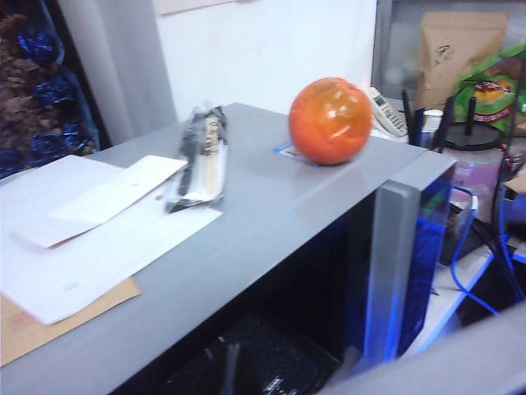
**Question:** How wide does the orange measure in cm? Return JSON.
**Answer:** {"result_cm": 7.3}

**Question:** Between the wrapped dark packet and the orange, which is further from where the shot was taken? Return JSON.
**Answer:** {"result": "wrapped dark packet"}

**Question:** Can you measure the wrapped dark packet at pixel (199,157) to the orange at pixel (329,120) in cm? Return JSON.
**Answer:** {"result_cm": 13.5}

